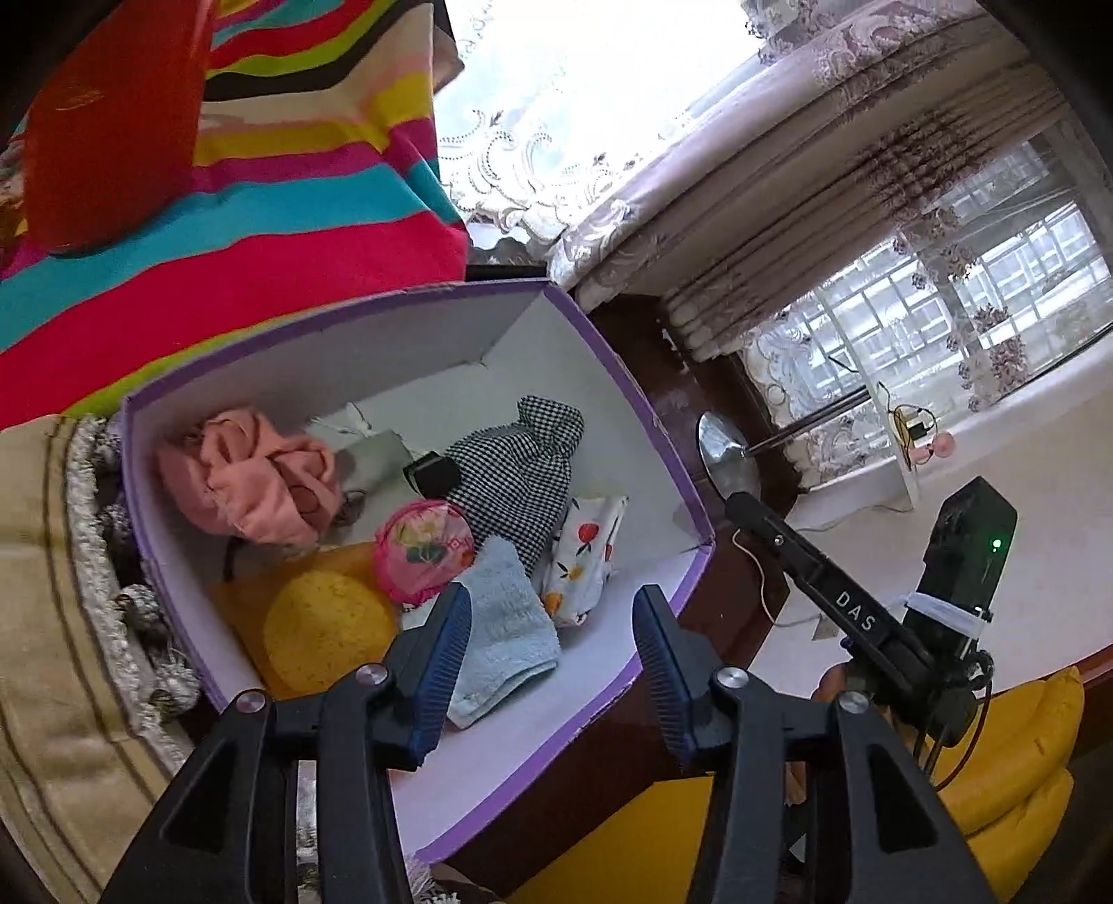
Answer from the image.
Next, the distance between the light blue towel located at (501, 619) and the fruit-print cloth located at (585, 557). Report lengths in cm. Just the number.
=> 8.6
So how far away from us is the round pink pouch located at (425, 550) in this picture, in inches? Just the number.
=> 9.7
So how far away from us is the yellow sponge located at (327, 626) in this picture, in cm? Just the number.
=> 21.0
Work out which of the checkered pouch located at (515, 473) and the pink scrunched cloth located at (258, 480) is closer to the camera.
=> pink scrunched cloth
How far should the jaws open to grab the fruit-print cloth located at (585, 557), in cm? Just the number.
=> 4.7
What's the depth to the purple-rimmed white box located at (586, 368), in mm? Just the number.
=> 327
